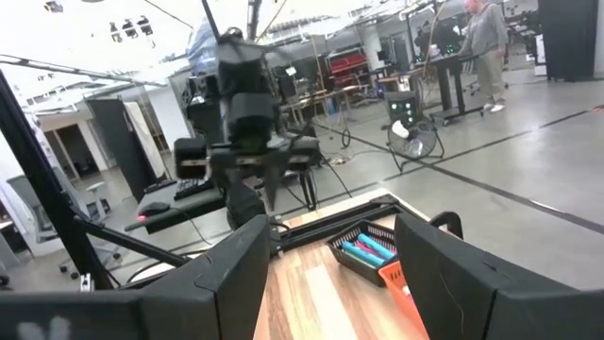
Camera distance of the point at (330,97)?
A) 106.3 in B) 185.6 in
B) 185.6 in

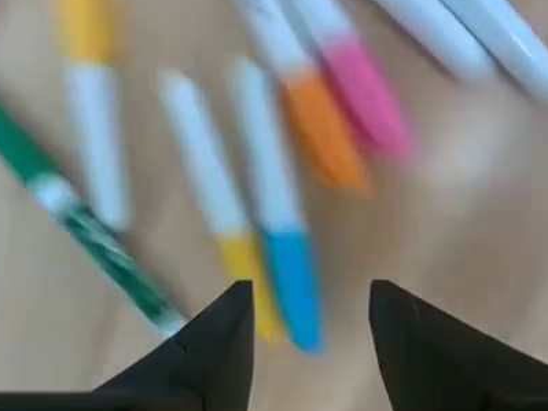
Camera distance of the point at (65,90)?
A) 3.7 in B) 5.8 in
B) 5.8 in

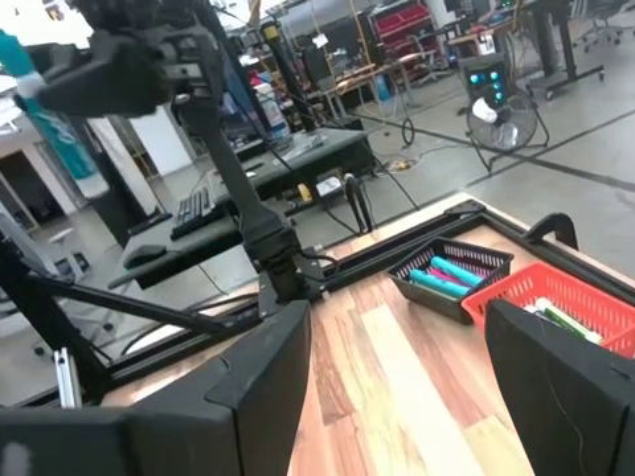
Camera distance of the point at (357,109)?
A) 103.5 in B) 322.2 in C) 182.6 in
C) 182.6 in

